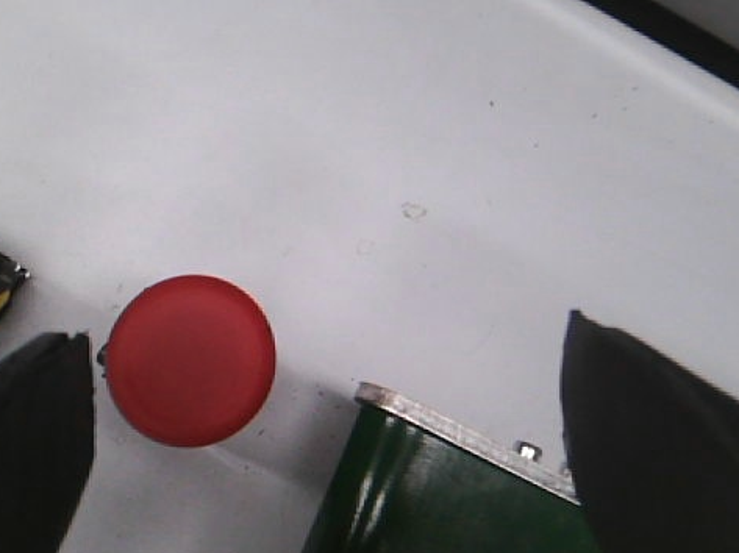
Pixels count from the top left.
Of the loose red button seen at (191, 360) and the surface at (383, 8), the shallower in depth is the loose red button seen at (191, 360).
